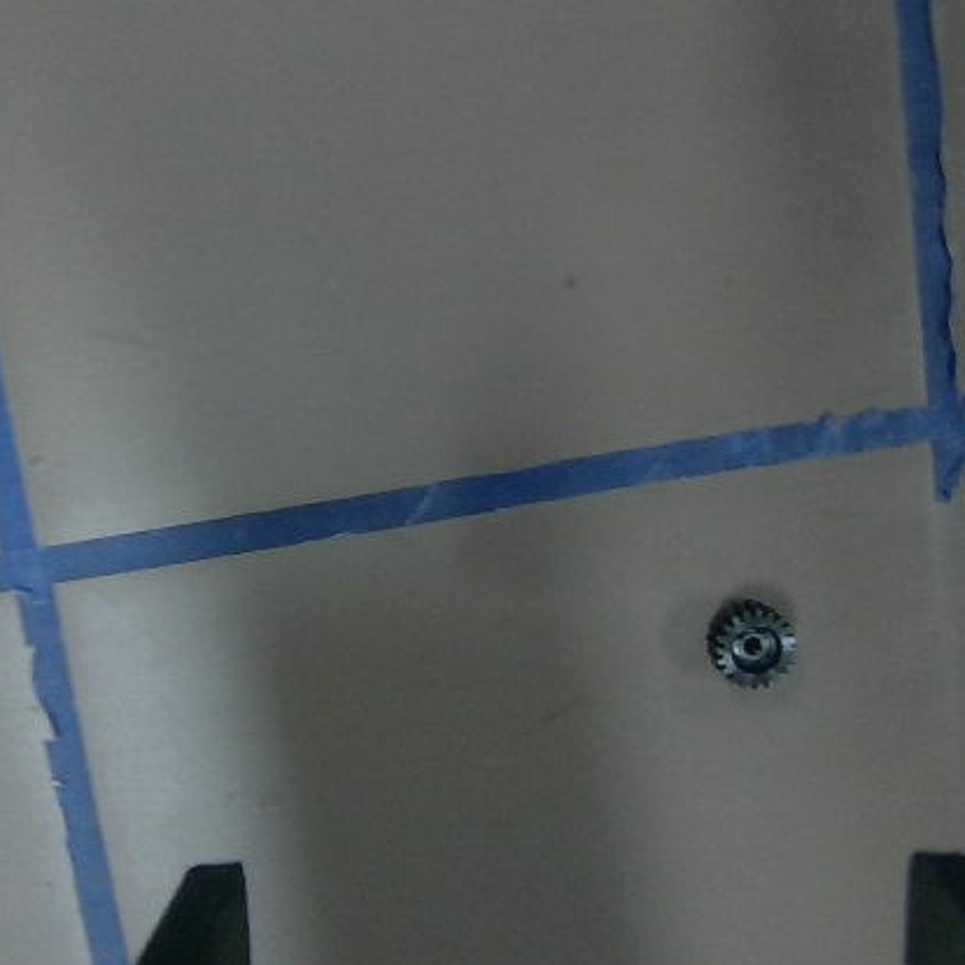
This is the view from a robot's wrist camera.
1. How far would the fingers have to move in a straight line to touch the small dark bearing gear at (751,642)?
5.5 inches.
